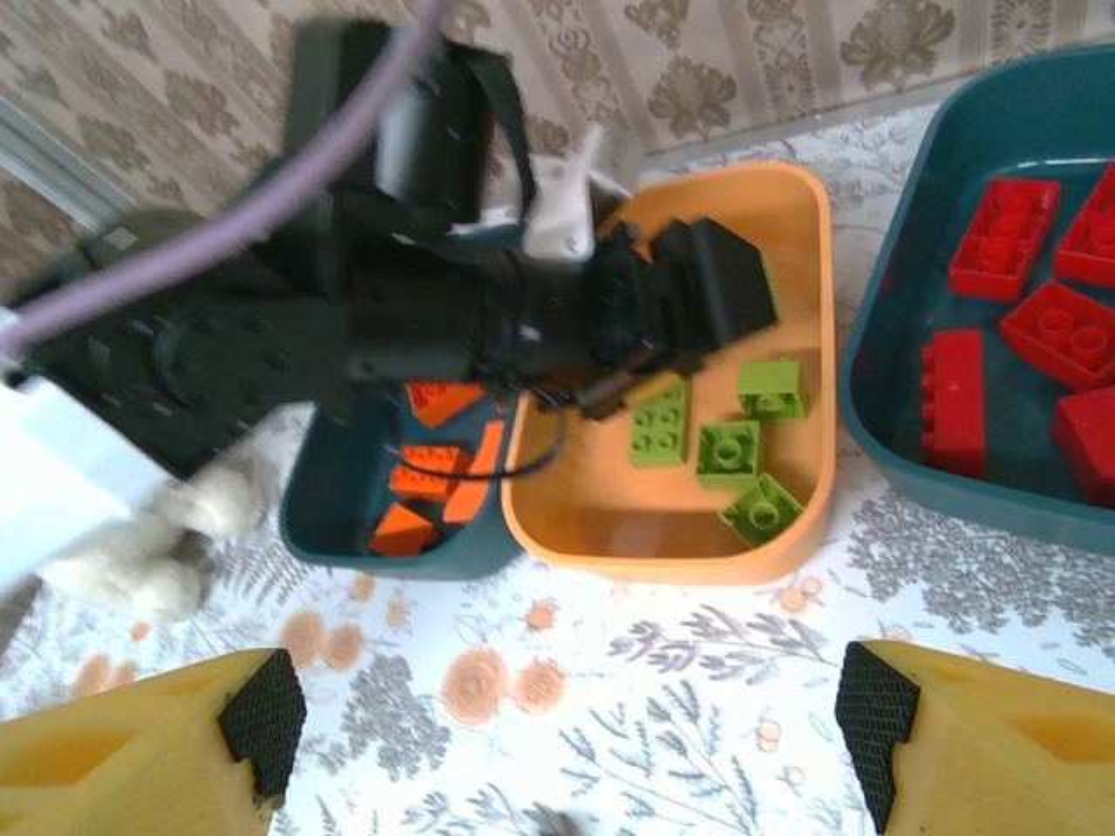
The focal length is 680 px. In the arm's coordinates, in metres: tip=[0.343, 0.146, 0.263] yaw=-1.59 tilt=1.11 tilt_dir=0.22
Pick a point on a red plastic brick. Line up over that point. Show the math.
Red plastic brick: at (1016, 213)
Spot straight below the gripper: (835, 814)
Offset right in the image ≈ 0.157 m
Offset up in the image ≈ 0.257 m
Image right, in the arm's axes = (cos(yaw), sin(yaw)) = (cos(-1.59), sin(-1.59)) = (-0.019, -1.000)
Image up, in the arm's axes = (-sin(yaw), cos(yaw)) = (1.000, -0.019)
Move = offset right × image right + offset up × image up = 0.157 × (-0.019, -1.000) + 0.257 × (1.000, -0.019) = (0.254, -0.162) m
Target = tip + move = (0.343, 0.146) + (0.254, -0.162) = (0.597, -0.016) m
Distance to move = √(0.254² + (-0.162)²) = 0.301 m
Lined up already (within 0.02 m)? 0.301 ≥ 0.02, so no
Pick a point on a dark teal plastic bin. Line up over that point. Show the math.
Dark teal plastic bin: at (1035, 121)
Spot straight below the gripper: (835, 814)
Offset right in the image ≈ 0.183 m
Offset up in the image ≈ 0.307 m
Image right, in the arm's axes = (cos(yaw), sin(yaw)) = (cos(-1.59), sin(-1.59)) = (-0.019, -1.000)
Image up, in the arm's axes = (-sin(yaw), cos(yaw)) = (1.000, -0.019)
Move = offset right × image right + offset up × image up = 0.183 × (-0.019, -1.000) + 0.307 × (1.000, -0.019) = (0.304, -0.189) m
Target = tip + move = (0.343, 0.146) + (0.304, -0.189) = (0.647, -0.043) m
Distance to move = √(0.304² + (-0.189)²) = 0.358 m
Lined up already (within 0.02 m)? 0.358 ≥ 0.02, so no
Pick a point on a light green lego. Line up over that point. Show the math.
Light green lego: at (769, 384)
Spot straight below the gripper: (835, 814)
Offset right in the image ≈ 0.017 m (measured parallel to the ground, though from here the point appears left of the landing spot)
Offset up in the image ≈ 0.192 m
Image right, in the arm's axes = (cos(yaw), sin(yaw)) = (cos(-1.59), sin(-1.59)) = (-0.019, -1.000)
Image up, in the arm's axes = (-sin(yaw), cos(yaw)) = (1.000, -0.019)
Move = offset right × image right + offset up × image up = 0.017 × (-0.019, -1.000) + 0.192 × (1.000, -0.019) = (0.192, -0.021) m
Target = tip + move = (0.343, 0.146) + (0.192, -0.021) = (0.535, 0.125) m
Distance to move = √(0.192² + (-0.021)²) = 0.193 m
Lined up already (within 0.02 m)? 0.193 ≥ 0.02, so no
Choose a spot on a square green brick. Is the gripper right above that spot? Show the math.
Square green brick: at (729, 444)
Spot straight below the gripper: (835, 814)
Offset right in the image ≈ -0.010 m
Offset up in the image ≈ 0.167 m
Image right, in the arm's axes = (cos(yaw), sin(yaw)) = (cos(-1.59), sin(-1.59)) = (-0.019, -1.000)
Image up, in the arm's axes = (-sin(yaw), cos(yaw)) = (1.000, -0.019)
Move = offset right × image right + offset up × image up = -0.010 × (-0.019, -1.000) + 0.167 × (1.000, -0.019) = (0.167, 0.007) m
Target = tip + move = (0.343, 0.146) + (0.167, 0.007) = (0.510, 0.153) m
Distance to move = √(0.167² + 0.007²) = 0.167 m
Lined up (within 0.02 m)? 0.167 ≥ 0.02, so no
